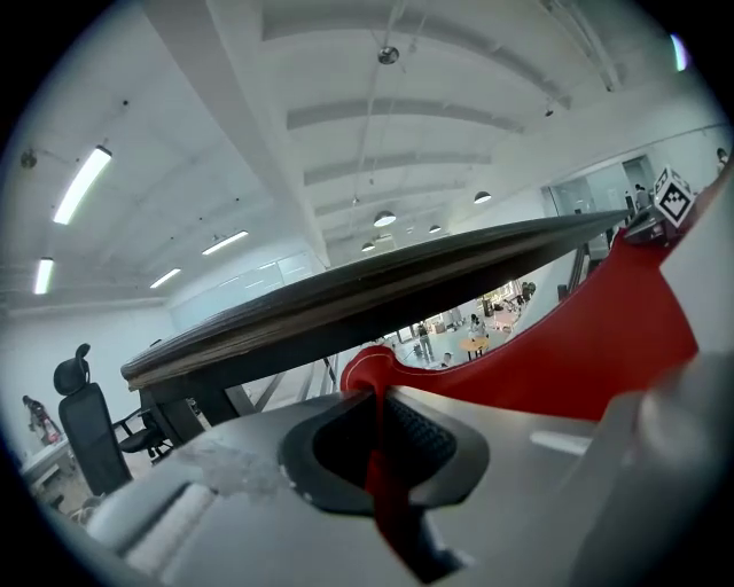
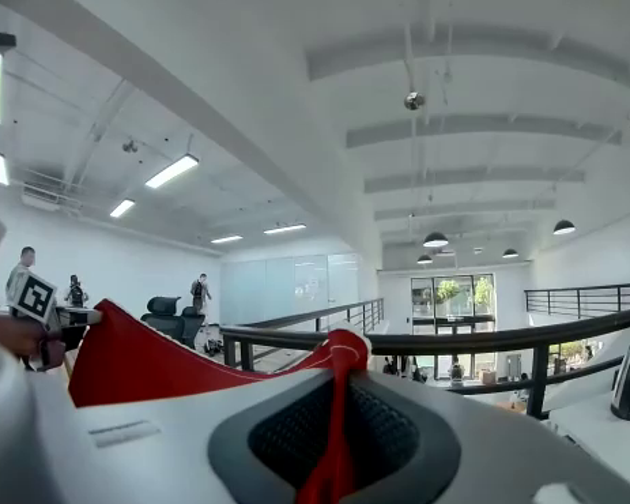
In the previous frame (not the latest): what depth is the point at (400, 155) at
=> Approximately 3.31m
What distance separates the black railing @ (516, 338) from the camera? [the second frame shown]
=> Approximately 0.51m
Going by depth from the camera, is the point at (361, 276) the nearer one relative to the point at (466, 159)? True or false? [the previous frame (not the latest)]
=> True
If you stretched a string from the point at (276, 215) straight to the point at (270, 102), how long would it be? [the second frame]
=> Approximately 4.68m
